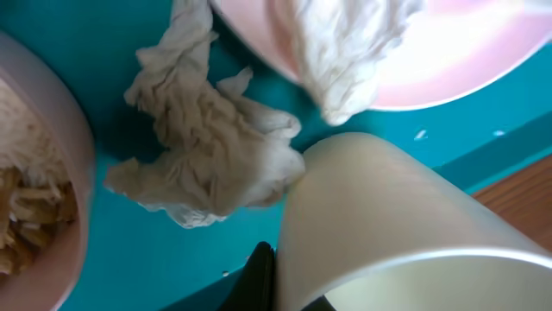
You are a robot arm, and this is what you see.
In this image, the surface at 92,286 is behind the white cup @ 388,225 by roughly 8 centimeters.
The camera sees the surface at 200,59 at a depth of 9 centimeters.
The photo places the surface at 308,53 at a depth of 9 centimeters.
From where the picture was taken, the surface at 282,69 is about 10 centimeters away.
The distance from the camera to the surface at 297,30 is 9 centimeters.
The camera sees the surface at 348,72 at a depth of 9 centimeters.
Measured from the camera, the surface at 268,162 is 10 centimeters away.
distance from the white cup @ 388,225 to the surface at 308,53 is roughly 6 centimeters
